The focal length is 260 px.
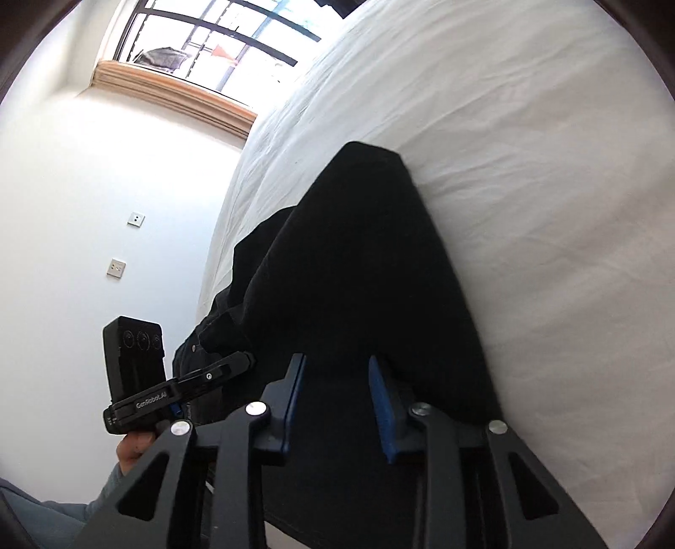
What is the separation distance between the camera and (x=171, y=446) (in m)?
0.061

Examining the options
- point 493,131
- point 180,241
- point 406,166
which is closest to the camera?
point 493,131

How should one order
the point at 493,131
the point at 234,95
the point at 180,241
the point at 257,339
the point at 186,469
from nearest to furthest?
the point at 186,469 → the point at 493,131 → the point at 257,339 → the point at 180,241 → the point at 234,95

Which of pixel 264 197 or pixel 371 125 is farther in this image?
pixel 264 197

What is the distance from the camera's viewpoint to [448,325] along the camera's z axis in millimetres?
106

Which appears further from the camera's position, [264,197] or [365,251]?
[264,197]

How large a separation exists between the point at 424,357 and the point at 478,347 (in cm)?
2.6

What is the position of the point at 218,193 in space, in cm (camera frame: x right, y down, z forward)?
(-84.1, -69.0, 159.0)

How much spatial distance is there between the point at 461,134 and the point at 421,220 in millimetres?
54

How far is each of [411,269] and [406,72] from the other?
187mm

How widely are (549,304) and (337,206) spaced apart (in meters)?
0.119

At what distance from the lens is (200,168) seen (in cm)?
154.0

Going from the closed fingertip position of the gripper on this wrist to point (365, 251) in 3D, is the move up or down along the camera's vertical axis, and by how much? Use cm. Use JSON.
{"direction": "up", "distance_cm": 5.9}

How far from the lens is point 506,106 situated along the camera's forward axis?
8.4cm

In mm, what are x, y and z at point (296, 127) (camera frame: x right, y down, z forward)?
(-64, -254, 341)

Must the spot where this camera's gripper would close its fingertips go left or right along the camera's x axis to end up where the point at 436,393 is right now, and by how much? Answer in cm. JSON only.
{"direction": "right", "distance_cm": 4.1}

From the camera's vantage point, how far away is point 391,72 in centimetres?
18.1

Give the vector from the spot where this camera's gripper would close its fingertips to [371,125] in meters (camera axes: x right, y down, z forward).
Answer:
(0.025, -0.170, 0.046)

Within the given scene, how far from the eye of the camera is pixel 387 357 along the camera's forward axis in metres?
0.125

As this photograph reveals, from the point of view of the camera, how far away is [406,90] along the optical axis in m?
0.154

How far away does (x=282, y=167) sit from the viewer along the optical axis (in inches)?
12.22

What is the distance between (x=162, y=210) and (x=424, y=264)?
163.0 cm

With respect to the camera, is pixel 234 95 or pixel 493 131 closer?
pixel 493 131

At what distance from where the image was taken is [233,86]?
1.797m

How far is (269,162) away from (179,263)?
112.7 cm

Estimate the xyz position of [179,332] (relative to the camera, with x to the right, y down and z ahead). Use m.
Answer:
(-0.770, 0.197, 1.085)

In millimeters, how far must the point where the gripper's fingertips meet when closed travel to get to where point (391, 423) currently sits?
53
